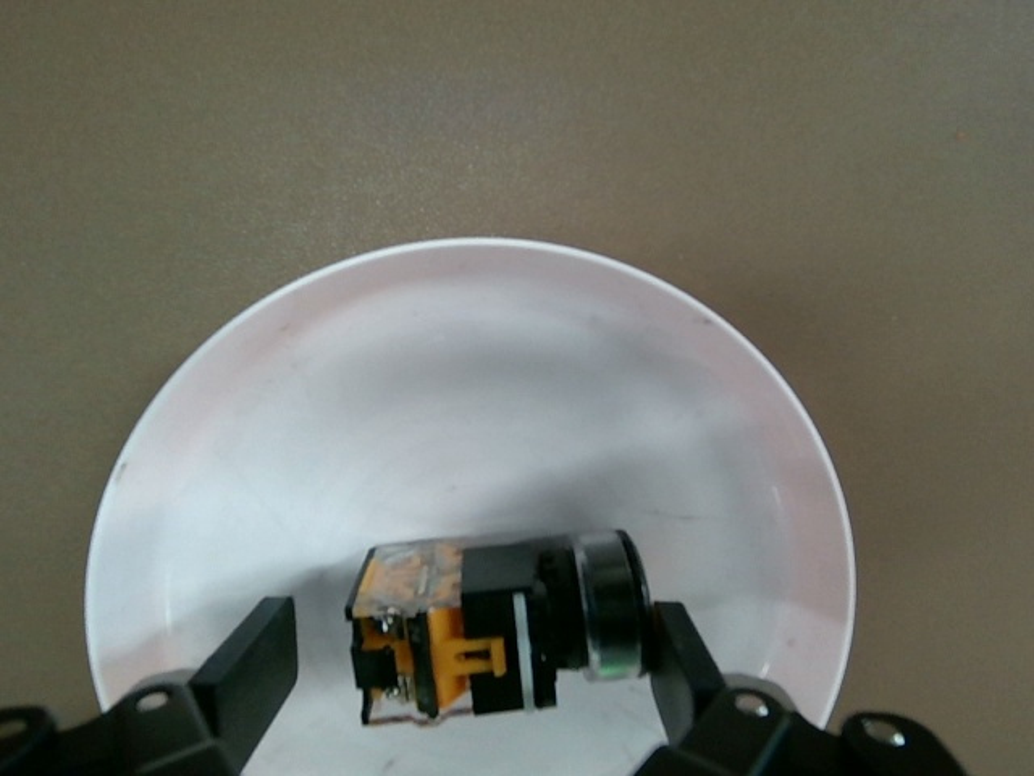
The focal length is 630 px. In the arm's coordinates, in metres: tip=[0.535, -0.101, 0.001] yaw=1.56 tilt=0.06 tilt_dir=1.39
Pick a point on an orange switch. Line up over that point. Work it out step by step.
Orange switch: at (490, 645)
Where the gripper would land: (479, 618)
Offset right in the picture ≈ 0.002 m
Offset up in the picture ≈ 0.011 m (measured in the arm's xy plane; from this camera angle, the point appears below the landing spot)
Picture right, in the arm's axes = (cos(yaw), sin(yaw)) = (cos(1.56), sin(1.56)) = (0.011, 1.000)
Picture up, in the arm's axes = (-sin(yaw), cos(yaw)) = (-1.000, 0.011)
Move = offset right · picture right + offset up · picture up = 0.002 · (0.011, 1.000) + 0.011 · (-1.000, 0.011) = (-0.011, 0.002) m
Goal = tip + move = (0.535, -0.101) + (-0.011, 0.002) = (0.524, -0.099) m
Distance to move = √((-0.011)² + 0.002²) = 0.011 m
Lined up already (within 0.02 m)? 0.011 < 0.02, so yes
